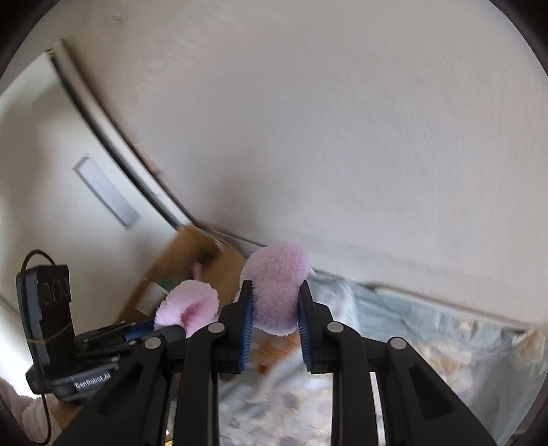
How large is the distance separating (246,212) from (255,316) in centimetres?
20.7

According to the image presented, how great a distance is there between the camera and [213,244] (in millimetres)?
381

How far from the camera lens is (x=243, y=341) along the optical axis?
0.070m

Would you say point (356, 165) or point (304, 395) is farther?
point (304, 395)

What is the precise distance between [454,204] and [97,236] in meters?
0.591

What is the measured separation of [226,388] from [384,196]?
312 millimetres

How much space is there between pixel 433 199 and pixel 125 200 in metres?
0.529

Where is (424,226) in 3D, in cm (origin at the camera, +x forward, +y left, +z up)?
(15.1, -13.2, 0.4)

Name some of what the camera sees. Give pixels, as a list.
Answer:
- pale wall (377, 137)

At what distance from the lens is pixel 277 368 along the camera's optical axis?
0.238 meters

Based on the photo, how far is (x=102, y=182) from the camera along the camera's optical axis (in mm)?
341

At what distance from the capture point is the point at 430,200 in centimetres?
13.1

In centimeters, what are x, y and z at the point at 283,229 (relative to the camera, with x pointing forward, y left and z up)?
(27.8, -1.2, 0.2)

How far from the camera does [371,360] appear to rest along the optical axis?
6.0 centimetres

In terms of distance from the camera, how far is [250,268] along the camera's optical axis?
123 millimetres

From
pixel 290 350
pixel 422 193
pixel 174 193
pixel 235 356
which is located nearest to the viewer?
pixel 235 356

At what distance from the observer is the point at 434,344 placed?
0.593 ft

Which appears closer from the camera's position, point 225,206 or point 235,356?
point 235,356
